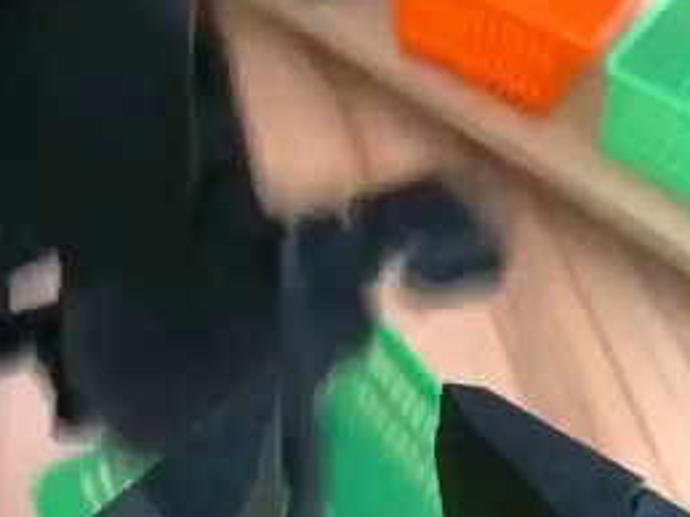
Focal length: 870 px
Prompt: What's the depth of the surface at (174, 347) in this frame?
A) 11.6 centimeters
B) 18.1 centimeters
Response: B

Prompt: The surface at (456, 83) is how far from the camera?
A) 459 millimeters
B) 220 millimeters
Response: A

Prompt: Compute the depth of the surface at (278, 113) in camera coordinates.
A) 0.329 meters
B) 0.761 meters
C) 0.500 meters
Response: C

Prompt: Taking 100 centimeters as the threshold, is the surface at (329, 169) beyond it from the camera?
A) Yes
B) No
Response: B

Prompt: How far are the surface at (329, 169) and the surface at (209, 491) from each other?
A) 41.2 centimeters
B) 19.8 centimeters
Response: A

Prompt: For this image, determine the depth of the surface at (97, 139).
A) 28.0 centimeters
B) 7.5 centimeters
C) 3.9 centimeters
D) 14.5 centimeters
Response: D

